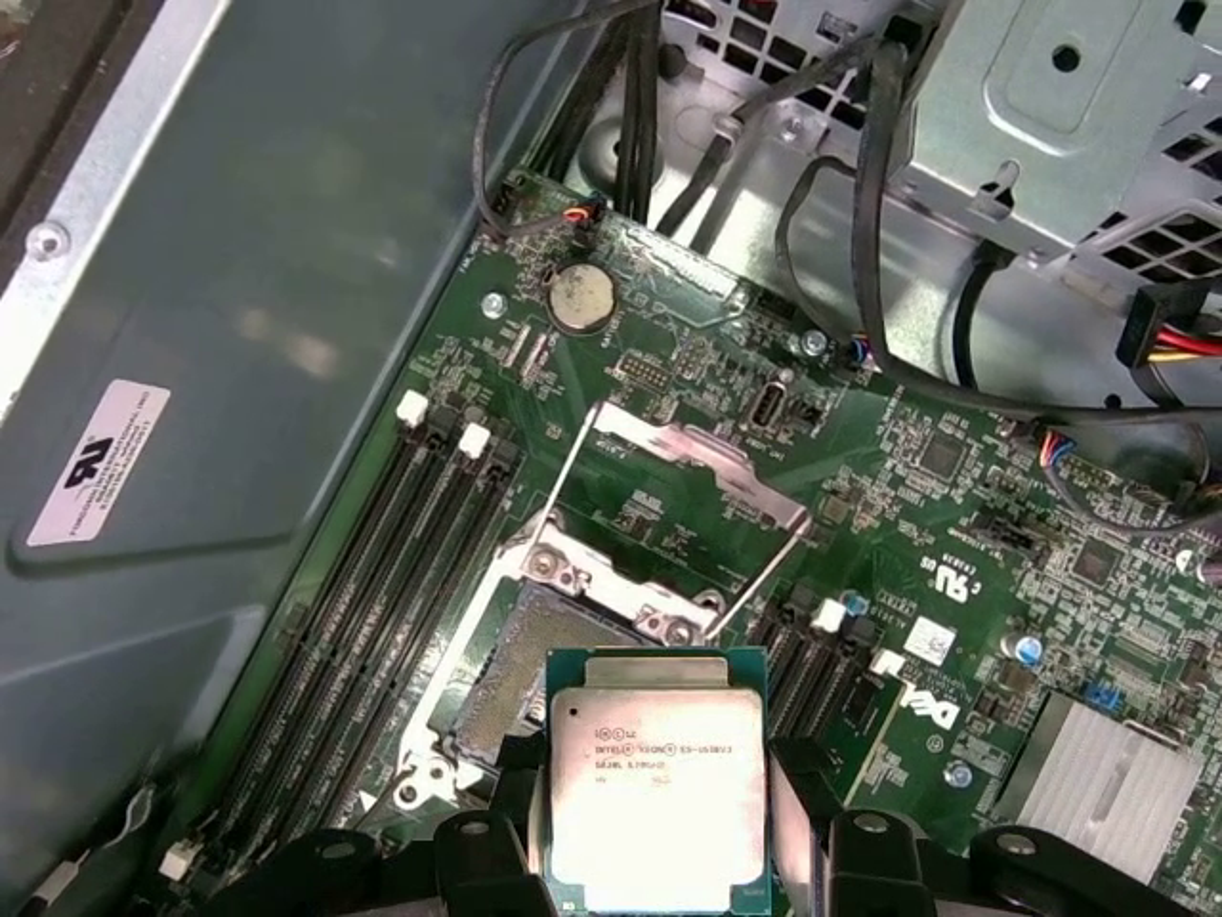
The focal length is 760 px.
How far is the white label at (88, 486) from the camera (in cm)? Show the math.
Actual span ≈ 3.0 cm
Edges: (59, 543), (143, 385)
Span in pixels = √((143 - 59)² + (543 - 385)²) = 179 px
Depth = focal length × actual span / span in pixels = 760 × 3.0 / 179 = 12.7 cm
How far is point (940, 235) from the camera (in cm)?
25.1
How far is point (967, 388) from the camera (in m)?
0.23
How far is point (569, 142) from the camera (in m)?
0.25
